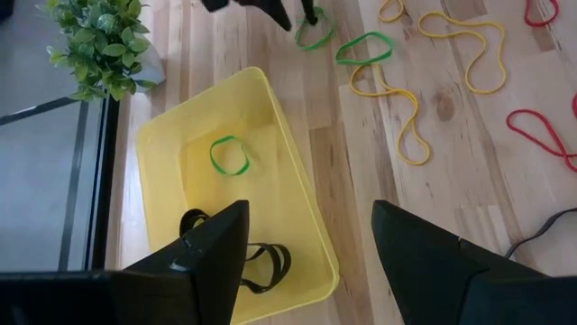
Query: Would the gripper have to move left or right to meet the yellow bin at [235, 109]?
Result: Should be left.
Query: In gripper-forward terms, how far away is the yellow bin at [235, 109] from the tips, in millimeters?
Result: 296 mm more.
